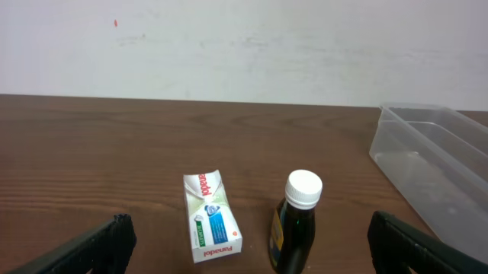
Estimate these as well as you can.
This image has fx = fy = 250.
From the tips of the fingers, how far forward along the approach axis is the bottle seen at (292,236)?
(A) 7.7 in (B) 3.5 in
(B) 3.5 in
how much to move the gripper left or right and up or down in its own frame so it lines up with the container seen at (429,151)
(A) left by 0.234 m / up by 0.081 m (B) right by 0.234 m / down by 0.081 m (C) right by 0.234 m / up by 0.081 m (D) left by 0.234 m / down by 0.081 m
(B) right by 0.234 m / down by 0.081 m
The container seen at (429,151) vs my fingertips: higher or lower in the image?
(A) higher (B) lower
(A) higher
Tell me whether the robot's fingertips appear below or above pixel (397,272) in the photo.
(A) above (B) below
(A) above
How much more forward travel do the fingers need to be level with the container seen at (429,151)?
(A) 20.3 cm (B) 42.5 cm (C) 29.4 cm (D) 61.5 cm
(A) 20.3 cm
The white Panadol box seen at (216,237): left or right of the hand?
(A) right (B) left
(B) left
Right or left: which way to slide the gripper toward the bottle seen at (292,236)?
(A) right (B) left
(A) right
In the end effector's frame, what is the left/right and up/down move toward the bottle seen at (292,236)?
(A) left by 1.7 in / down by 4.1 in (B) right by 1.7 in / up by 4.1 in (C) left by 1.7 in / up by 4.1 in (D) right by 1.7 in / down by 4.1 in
(D) right by 1.7 in / down by 4.1 in
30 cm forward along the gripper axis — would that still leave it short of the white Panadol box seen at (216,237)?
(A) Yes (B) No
(B) No
